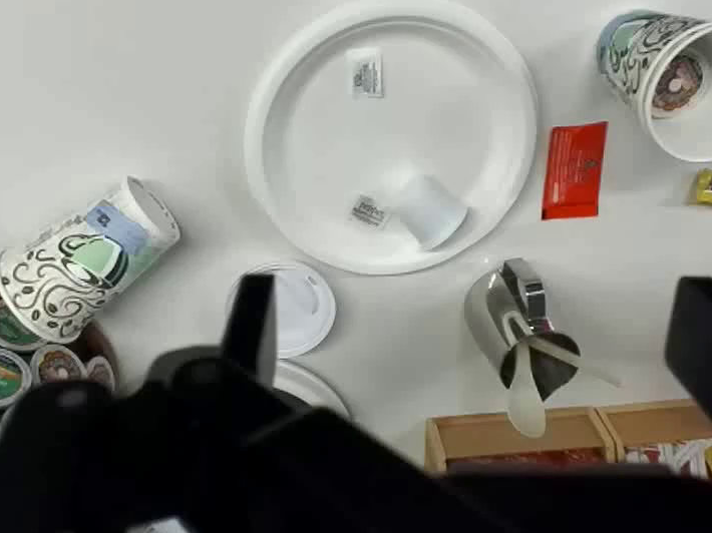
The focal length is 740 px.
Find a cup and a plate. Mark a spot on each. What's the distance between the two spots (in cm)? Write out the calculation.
Cup: pixel (691, 70), depth ≈ 54.1 cm
Plate: pixel (343, 137), depth ≈ 56.9 cm
Difference across the image ≈ 25.9 cm
Depth difference = 56.9 − 54.1 = 2.8 cm
Distance = √(difference across the image² + depth difference²) = √(25.9² + 2.8²) = 26.1 cm
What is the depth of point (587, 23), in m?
0.546
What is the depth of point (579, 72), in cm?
56.3
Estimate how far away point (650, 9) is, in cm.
54.4
